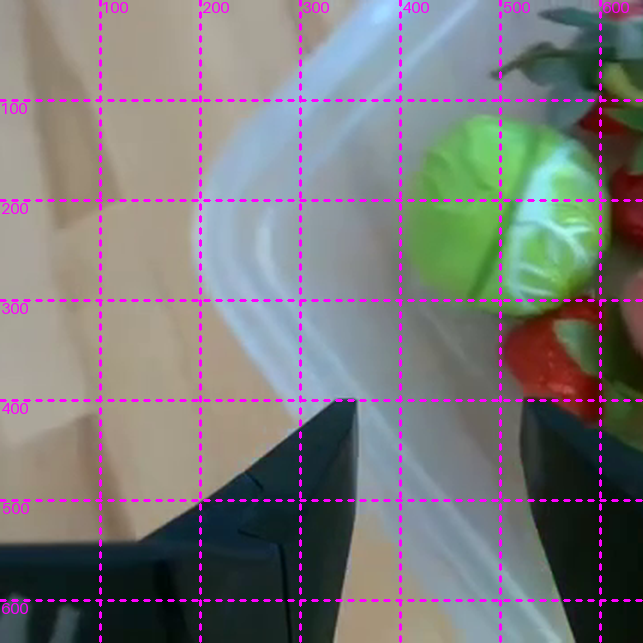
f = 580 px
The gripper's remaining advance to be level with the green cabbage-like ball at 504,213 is 0.036 meters.
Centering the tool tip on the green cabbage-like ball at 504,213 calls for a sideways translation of 0.016 meters to the right.
